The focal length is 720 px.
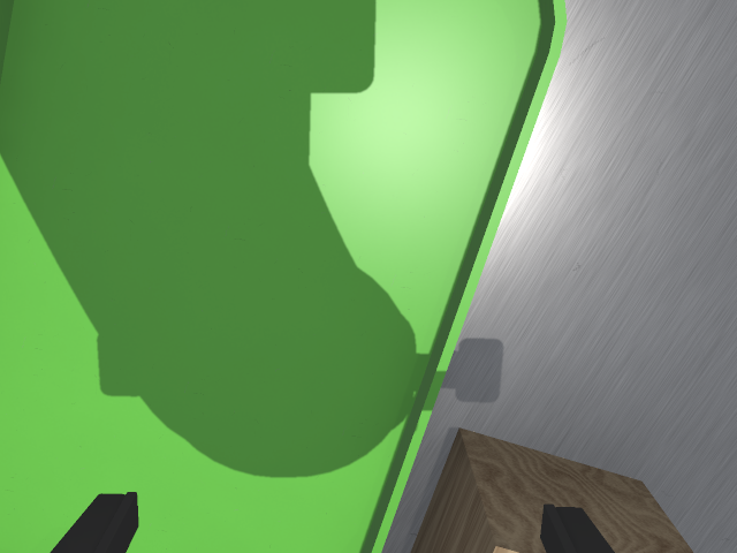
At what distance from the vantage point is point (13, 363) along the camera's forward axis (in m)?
0.218

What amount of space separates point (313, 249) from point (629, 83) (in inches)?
3.93

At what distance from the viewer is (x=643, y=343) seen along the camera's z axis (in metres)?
0.224

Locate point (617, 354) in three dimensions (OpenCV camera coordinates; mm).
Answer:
(76, 24, 224)

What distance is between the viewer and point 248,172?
204mm

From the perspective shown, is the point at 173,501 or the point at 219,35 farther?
the point at 173,501

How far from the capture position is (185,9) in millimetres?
192

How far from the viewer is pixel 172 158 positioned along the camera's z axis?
0.203 m

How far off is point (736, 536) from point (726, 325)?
7.5 centimetres

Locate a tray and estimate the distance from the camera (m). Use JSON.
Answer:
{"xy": [211, 263], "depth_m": 0.211}

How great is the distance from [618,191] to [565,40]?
4.6 cm

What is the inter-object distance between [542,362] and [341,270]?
0.069 meters

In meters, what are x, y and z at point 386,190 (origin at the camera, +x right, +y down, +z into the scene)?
(0.005, -0.025, 0.207)

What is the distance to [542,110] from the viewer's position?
205 mm

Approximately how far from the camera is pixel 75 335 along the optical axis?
8.50 inches

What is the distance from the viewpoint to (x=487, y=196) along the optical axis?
0.677ft
